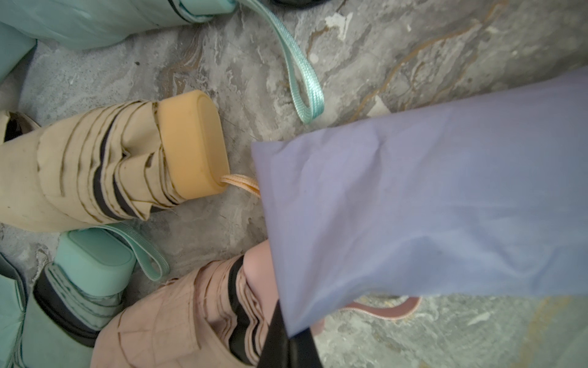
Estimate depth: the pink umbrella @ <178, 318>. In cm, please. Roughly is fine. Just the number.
11

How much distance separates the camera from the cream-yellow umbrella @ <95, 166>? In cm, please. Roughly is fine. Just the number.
10

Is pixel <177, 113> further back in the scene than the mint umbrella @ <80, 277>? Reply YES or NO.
NO

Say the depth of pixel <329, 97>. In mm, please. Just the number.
110

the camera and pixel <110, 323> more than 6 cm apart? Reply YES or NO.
YES

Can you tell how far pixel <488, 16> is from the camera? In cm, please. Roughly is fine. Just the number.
9

